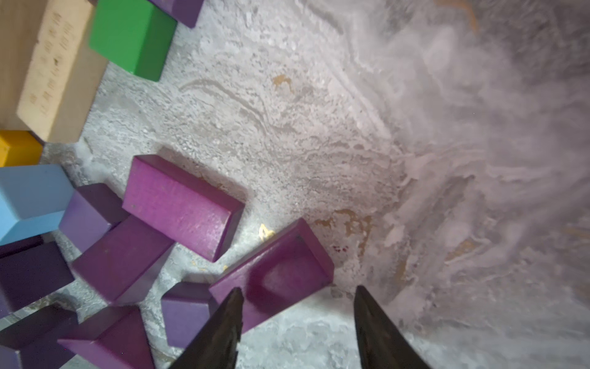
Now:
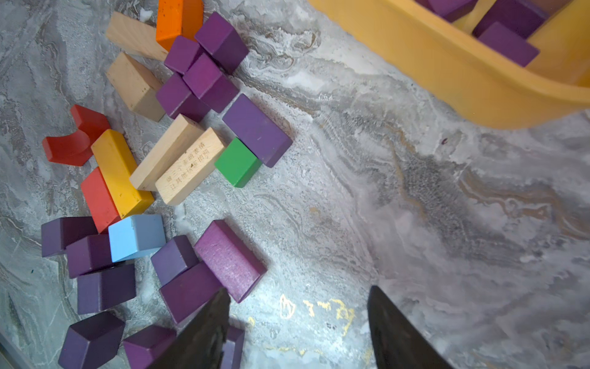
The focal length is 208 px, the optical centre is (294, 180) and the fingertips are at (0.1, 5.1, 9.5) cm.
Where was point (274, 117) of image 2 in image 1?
out of view
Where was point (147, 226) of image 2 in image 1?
[33, 183]
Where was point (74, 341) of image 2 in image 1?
out of view
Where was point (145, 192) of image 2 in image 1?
[12, 133]
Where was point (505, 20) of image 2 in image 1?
out of view
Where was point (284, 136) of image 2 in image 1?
out of view
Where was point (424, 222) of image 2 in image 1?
[477, 37]
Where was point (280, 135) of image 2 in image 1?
out of view
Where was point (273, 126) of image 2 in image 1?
out of view
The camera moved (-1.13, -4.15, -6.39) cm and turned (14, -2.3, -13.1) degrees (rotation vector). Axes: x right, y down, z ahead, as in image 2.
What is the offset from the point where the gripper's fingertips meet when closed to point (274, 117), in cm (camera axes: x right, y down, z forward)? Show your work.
Match in image 1: out of view, so can't triangulate
Depth ≈ 18.9 cm
Right of the camera ≈ -1.8 cm
Down from the camera ≈ -5.4 cm
Offset = (right, down, depth) - fingertips = (-1.8, -5.4, 18.9) - (0.1, 5.1, 9.5) = (-1.9, -10.5, 9.4) cm
Would the fingertips close on that exact spot? no
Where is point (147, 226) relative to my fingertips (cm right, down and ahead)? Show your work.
Match in image 1: (33, 183)
Lens distortion: small
Without the rotation = (33, 183) rotated by (-14, 2.3, 13.1) degrees = (54, 177)
Parallax in x = 54 - 147 = -93 px
Pixels from centre = 54 - 294 = -240 px
Depth = (focal length · move right - pixels from centre · move ahead) / parallax = (208 · (-1.13) - (-240) · (-6.39)) / (-93) = (-235.04 - 1533.6) / (-93) = -1768.64 / (-93) = 19.0 cm
Right of the camera ≈ -13.5 cm
Down from the camera ≈ 3.9 cm
Offset = (right, down, depth) - fingertips = (-13.5, 3.9, 19.0) - (0.1, 5.1, 9.5) = (-13.6, -1.2, 9.5) cm
Would the fingertips close on that exact spot? no
